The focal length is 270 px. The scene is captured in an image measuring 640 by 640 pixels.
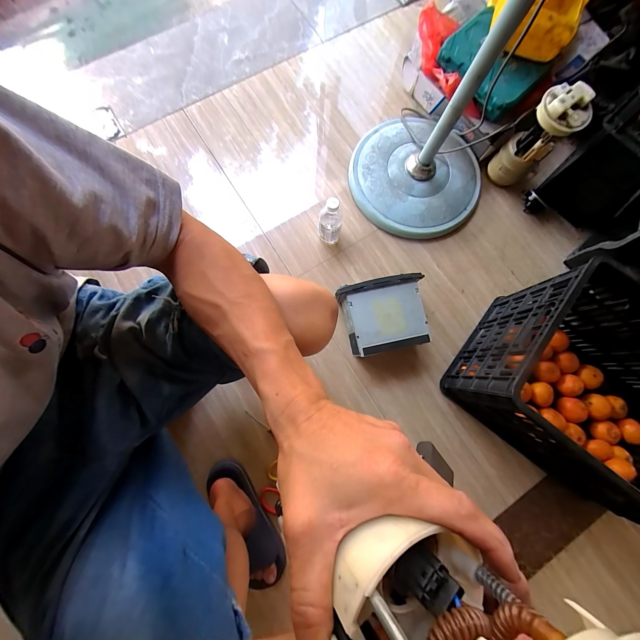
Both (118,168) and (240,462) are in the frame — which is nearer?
(118,168)

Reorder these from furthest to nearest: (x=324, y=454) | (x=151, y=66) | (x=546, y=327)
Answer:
(x=151, y=66), (x=546, y=327), (x=324, y=454)

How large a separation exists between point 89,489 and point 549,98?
42.54 inches

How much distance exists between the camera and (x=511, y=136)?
2.375ft

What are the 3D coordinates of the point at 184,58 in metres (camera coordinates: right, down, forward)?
(-0.415, -0.801, 0.824)

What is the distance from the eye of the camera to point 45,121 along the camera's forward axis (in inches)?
7.73

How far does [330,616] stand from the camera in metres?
0.13

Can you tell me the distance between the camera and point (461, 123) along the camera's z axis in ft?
2.48

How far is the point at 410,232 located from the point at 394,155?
0.23 meters

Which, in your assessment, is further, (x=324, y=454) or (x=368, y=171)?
(x=368, y=171)

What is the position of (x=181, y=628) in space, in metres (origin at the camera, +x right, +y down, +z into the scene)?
(-0.124, 0.276, 0.241)

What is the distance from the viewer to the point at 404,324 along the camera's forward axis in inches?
25.30

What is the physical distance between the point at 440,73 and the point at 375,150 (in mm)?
216

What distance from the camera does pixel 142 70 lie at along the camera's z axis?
0.83 meters

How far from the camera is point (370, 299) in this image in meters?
0.65

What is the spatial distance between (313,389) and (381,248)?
25.87 inches

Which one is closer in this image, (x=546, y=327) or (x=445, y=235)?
(x=546, y=327)

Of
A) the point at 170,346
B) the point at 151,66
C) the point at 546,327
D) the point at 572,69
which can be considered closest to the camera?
the point at 170,346

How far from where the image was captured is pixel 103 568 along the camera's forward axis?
268 mm

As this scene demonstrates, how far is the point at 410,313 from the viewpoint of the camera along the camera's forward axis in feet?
2.13

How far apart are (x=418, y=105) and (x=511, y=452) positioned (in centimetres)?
102.5

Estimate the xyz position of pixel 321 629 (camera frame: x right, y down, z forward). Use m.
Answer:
(0.001, 0.149, 0.130)

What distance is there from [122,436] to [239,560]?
257 millimetres
